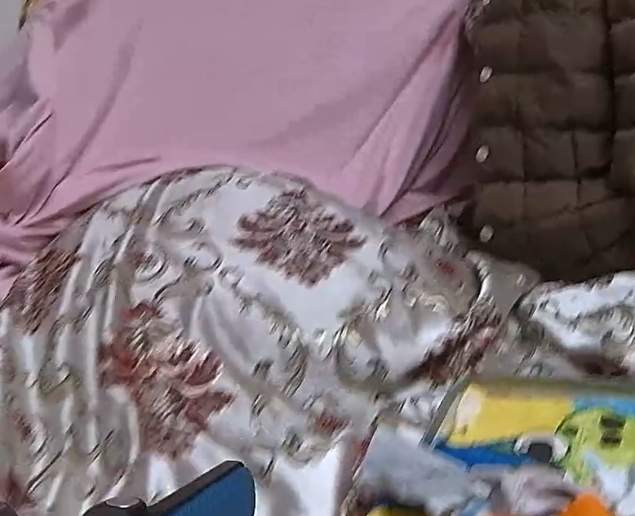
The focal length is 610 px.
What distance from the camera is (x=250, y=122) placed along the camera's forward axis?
110.2cm

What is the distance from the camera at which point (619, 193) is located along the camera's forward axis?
0.820 metres

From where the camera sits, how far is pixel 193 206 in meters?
0.832

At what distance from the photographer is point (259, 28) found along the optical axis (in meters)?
1.091

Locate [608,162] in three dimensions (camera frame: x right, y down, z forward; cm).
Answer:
(44.9, -15.8, 86.8)

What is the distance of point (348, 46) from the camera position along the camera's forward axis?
1132mm

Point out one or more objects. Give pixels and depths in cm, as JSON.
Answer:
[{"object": "floral bedspread", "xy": [135, 329], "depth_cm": 63.5}]

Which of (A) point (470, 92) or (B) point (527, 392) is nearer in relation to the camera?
(B) point (527, 392)

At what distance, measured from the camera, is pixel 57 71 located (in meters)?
0.915

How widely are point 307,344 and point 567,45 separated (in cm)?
62.5

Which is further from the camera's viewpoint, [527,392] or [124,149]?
[124,149]

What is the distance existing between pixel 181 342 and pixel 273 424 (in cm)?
13.2

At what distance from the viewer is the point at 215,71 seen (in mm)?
1077

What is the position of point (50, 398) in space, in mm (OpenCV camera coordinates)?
(-266, 126, 539)

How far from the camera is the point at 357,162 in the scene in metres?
1.174

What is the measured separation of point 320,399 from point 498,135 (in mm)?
569

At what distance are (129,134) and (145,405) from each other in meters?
0.579

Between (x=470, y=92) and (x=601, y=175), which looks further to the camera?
(x=470, y=92)
